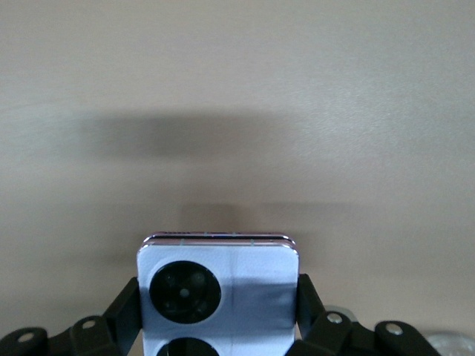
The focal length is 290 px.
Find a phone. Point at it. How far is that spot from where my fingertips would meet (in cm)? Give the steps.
Where the fingertips would meet: at (220, 283), depth ≈ 16.4 cm
Phone: at (218, 291), depth ≈ 13.5 cm
Forward = object depth - fingertip depth = 13.5 - 16.4 = -2.9 cm
Right of the fingertips ≈ 0.1 cm
Down from the fingertips ≈ -0.7 cm
Straight-line distance = √(forward² + right² + down²) = √((-2.9)² + 0.1² + (-0.7)²) = 3.0 cm
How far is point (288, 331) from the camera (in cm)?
14.1
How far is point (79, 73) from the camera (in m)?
0.19
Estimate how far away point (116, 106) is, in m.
0.19
